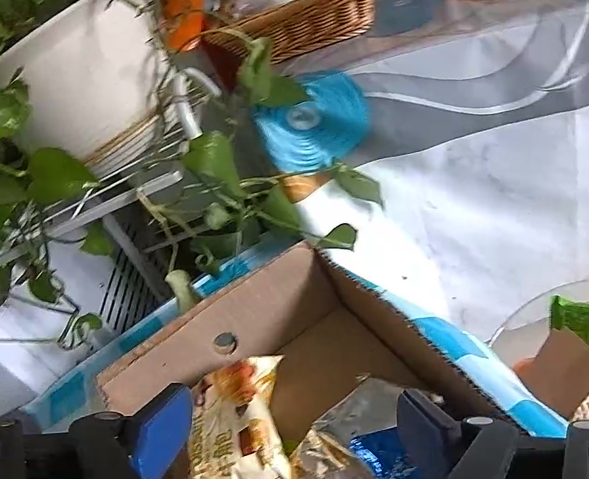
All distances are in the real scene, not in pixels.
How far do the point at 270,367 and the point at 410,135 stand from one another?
25.3 cm

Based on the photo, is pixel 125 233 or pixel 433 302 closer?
pixel 433 302

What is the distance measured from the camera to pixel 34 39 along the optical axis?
319 mm

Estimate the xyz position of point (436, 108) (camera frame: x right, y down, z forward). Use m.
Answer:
(0.129, -0.121, 0.426)

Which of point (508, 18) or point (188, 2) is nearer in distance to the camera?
point (508, 18)

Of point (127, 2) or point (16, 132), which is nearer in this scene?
point (16, 132)

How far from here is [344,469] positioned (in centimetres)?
24.1

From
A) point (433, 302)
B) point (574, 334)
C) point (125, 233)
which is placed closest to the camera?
point (574, 334)

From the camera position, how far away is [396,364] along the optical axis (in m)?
0.324

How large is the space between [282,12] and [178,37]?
105mm

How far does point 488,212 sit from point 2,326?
553 millimetres

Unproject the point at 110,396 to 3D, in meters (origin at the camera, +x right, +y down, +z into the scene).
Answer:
(-0.134, 0.112, 0.324)

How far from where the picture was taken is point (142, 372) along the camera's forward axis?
0.333 m

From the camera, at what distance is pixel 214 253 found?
1.389ft

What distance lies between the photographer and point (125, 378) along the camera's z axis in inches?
12.89

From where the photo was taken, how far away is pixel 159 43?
421mm

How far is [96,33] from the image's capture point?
0.356m

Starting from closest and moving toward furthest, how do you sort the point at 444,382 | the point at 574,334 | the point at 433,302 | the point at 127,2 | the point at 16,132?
the point at 444,382
the point at 16,132
the point at 127,2
the point at 574,334
the point at 433,302

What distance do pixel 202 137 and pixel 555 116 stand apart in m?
0.334

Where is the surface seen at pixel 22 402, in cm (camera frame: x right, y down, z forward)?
(-32.9, 19.1, 50.0)

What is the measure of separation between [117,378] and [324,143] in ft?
0.907

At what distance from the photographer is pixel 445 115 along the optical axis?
0.431 metres

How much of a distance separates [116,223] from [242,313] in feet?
1.268
